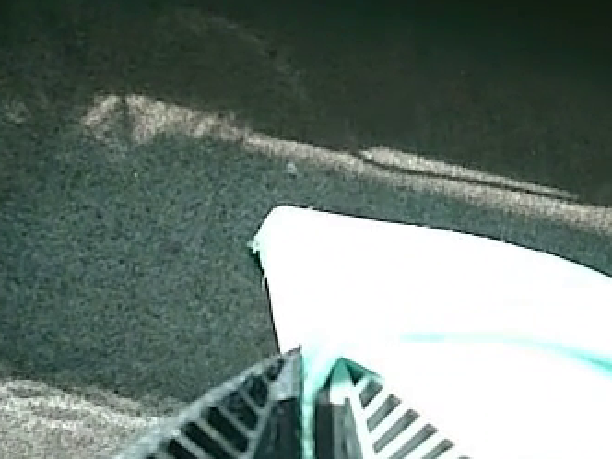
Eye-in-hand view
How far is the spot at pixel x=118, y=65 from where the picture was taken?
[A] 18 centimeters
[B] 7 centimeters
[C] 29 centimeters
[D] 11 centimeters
C
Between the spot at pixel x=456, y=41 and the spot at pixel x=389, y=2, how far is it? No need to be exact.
3 centimeters
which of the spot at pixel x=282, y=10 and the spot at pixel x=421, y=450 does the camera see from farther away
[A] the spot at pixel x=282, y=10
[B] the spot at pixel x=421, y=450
A
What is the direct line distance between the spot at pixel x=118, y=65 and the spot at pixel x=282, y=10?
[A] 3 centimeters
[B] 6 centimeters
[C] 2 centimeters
B
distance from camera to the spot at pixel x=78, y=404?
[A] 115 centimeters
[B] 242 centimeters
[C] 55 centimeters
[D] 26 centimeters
D
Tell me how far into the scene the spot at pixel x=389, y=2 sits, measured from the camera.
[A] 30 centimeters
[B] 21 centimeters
A
